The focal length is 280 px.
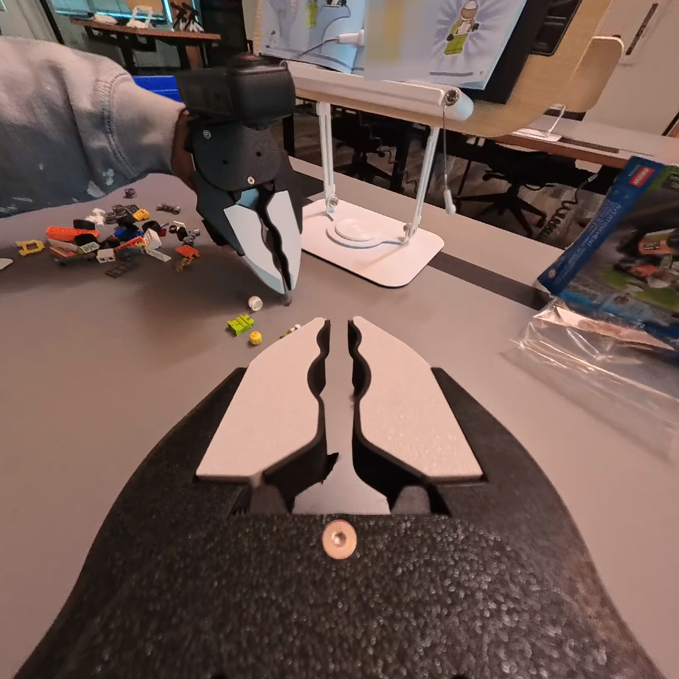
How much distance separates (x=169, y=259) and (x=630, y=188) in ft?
1.581

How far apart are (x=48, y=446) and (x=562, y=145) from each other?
1664mm

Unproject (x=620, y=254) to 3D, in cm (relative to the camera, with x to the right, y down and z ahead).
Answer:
(27.5, -8.3, 28.0)

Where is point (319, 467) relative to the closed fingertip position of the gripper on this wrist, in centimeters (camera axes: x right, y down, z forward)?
(-0.6, 4.3, -6.8)

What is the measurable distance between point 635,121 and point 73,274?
712.0 cm

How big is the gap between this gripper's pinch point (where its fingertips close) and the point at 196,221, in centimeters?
37.5

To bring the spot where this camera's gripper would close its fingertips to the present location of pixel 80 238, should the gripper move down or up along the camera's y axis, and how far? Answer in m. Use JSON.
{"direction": "up", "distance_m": 0.113}

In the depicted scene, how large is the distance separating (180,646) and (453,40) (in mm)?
368

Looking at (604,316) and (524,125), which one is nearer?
(524,125)

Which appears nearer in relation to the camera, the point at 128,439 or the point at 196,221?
the point at 128,439

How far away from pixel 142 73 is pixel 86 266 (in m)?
5.433

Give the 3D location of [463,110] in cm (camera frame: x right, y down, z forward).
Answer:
(10.6, -19.6, 24.4)

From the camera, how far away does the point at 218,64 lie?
3178 mm

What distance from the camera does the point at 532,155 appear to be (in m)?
1.413

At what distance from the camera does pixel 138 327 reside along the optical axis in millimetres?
266

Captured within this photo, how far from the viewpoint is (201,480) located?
0.207ft

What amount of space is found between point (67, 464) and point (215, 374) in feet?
0.338

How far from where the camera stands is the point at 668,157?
1124 millimetres

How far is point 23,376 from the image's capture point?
0.222 meters

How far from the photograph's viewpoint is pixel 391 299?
32.3 cm

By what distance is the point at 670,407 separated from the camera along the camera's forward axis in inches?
9.68

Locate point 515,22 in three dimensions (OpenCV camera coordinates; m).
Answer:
(0.133, -0.240, 0.215)

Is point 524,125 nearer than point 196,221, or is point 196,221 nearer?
point 524,125

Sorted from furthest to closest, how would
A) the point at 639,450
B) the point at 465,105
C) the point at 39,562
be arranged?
the point at 465,105, the point at 639,450, the point at 39,562

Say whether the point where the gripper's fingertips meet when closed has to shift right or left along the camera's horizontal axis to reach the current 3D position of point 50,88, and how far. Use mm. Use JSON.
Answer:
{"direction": "left", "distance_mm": 225}

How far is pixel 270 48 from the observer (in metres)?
0.313

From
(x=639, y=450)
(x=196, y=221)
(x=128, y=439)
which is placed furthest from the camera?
(x=196, y=221)
